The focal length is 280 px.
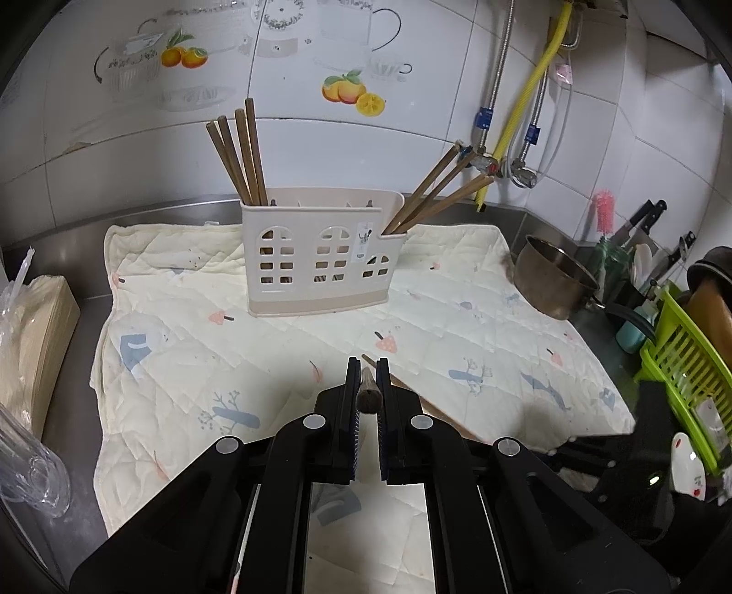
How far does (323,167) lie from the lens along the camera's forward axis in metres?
0.382

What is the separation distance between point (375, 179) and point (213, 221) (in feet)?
0.846

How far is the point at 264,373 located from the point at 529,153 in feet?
2.231

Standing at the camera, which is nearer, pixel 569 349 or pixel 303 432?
pixel 303 432

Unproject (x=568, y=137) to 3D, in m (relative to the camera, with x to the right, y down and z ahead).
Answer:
(0.457, -0.362, 0.446)

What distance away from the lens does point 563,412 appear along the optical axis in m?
0.276

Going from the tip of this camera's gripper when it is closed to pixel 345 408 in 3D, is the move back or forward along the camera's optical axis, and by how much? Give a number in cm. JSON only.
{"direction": "back", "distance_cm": 4.2}

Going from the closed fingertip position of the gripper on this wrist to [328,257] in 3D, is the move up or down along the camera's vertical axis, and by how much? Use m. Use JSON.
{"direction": "up", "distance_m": 0.076}

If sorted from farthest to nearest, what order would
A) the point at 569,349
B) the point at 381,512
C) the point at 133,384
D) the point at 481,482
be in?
the point at 569,349 > the point at 133,384 > the point at 381,512 > the point at 481,482

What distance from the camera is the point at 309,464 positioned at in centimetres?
6.7

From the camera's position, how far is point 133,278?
0.284 m

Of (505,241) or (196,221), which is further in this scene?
(505,241)

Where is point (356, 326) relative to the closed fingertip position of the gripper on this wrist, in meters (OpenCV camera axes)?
(-0.015, 0.004, 0.218)

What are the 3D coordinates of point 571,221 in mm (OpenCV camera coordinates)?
(479, -174, 525)

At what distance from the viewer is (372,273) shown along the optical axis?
0.354 meters

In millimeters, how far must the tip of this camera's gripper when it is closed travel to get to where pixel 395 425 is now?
52

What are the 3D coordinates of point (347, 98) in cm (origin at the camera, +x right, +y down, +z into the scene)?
(-3.0, -27.6, 32.6)

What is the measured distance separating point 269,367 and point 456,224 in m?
0.438

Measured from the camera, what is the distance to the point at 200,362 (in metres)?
0.254

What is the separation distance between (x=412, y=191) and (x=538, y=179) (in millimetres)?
374

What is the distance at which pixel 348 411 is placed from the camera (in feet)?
0.283

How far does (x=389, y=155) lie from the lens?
411 mm

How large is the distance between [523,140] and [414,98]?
0.271m

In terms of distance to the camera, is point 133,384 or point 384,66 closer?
point 133,384

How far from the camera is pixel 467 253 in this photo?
547 mm

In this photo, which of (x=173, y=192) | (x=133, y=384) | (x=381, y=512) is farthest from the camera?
(x=173, y=192)

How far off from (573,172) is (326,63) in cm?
56.7
